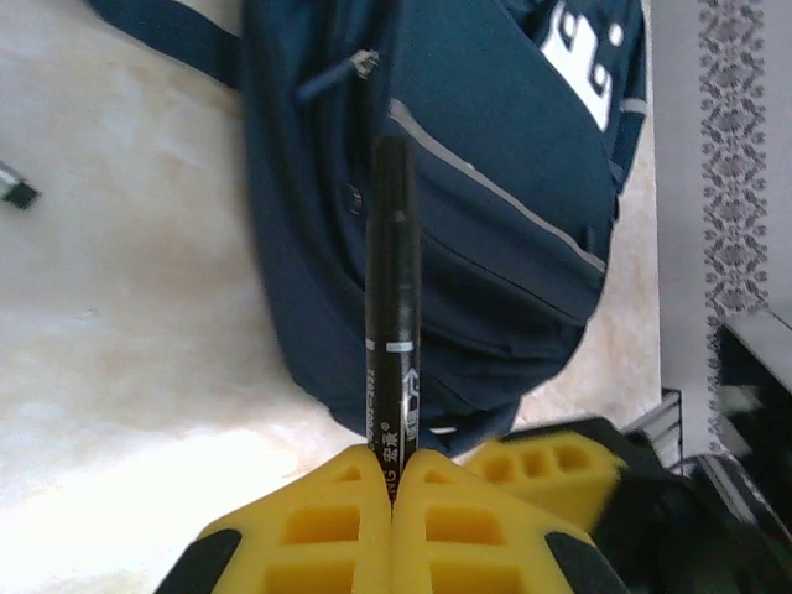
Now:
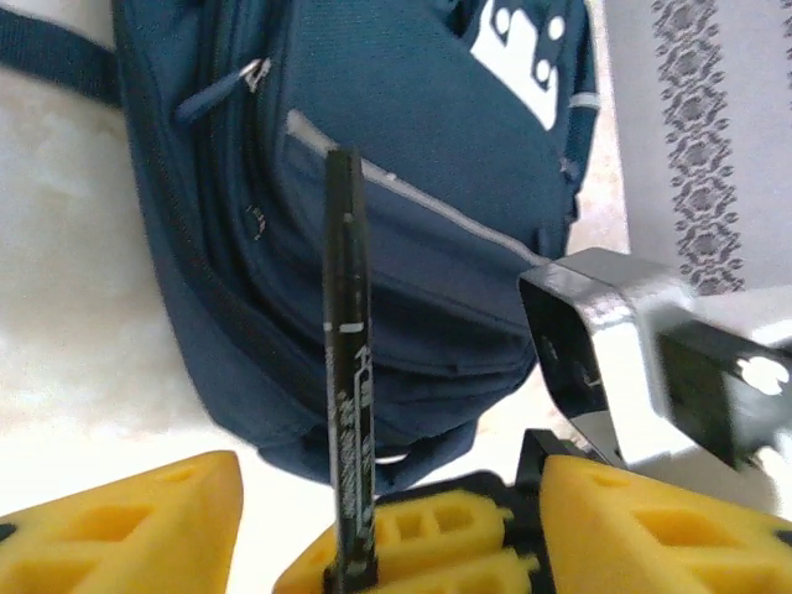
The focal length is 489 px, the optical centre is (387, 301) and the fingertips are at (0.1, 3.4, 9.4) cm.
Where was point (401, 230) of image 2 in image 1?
[475, 216]
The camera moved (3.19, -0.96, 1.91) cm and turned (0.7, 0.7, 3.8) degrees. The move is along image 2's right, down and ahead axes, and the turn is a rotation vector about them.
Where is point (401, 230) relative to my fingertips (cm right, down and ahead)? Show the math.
Match in image 1: (475, 216)
Lens distortion: small
Corrected for the turn = (475, 216) rotated by (-0.7, -0.7, -3.8) degrees = (463, 217)
Disparity in x = 463 − 401 = 62 px
Pixels from centre = 463 − 387 = 76 px
Depth = (focal length × move right − pixels from centre × move ahead) ÷ disparity = (489 × 3.19 − 76 × 1.91) ÷ 62 = (1559.91 − 145.16) ÷ 62 = 1414.75 ÷ 62 = 22.8 cm
Right of the camera = (x − centre x) × depth ÷ focal length = (401 − 387) × 22.8 ÷ 489 = 0.7 cm
Down from the camera = (y − centre y) × depth ÷ focal length = (230 − 301) × 22.8 ÷ 489 = -3.3 cm
From the fingertips = (right, down, depth) − fingertips = (0.7, -3.3, 22.8) − (0.1, 3.4, 9.4) = (0.6, -6.7, 13.4) cm
Between the fingers? no
